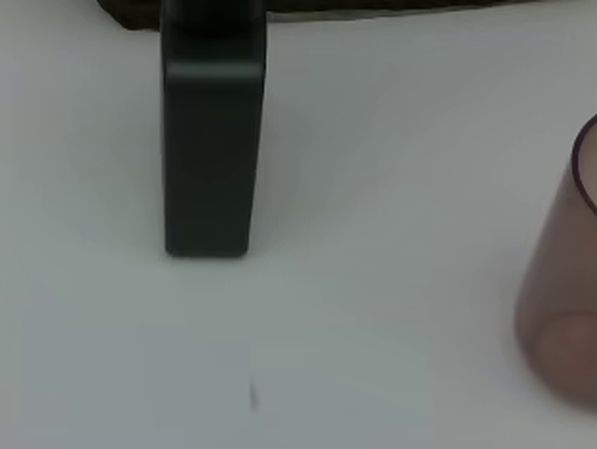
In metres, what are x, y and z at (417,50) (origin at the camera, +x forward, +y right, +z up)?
(0.533, 0.053, 0.078)

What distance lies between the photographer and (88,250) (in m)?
0.445

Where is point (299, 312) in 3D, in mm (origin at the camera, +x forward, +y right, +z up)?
(436, 0, -33)

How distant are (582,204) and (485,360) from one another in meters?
0.091

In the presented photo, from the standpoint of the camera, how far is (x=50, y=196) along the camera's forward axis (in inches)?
18.10

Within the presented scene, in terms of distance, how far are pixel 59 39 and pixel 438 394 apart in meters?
0.235

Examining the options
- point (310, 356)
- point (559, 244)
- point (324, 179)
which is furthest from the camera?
point (324, 179)

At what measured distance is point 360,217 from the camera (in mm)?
468

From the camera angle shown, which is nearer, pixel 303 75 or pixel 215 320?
pixel 215 320

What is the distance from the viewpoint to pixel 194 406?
0.405m

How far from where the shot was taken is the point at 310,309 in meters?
0.437

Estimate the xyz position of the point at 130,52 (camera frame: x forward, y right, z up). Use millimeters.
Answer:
(516, -75, 77)

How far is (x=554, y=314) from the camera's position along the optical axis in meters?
0.399

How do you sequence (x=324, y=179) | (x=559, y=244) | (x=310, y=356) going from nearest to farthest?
(x=559, y=244)
(x=310, y=356)
(x=324, y=179)

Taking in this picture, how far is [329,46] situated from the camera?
1.740 feet

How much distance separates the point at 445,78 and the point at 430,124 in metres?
0.030

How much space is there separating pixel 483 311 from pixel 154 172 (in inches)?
5.64

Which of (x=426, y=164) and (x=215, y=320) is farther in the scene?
(x=426, y=164)

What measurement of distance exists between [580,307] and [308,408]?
9.9cm

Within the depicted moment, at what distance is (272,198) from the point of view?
0.470 meters

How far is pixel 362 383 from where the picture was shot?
41.8cm

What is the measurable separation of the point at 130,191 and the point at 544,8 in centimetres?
22.2

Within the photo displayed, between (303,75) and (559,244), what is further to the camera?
(303,75)
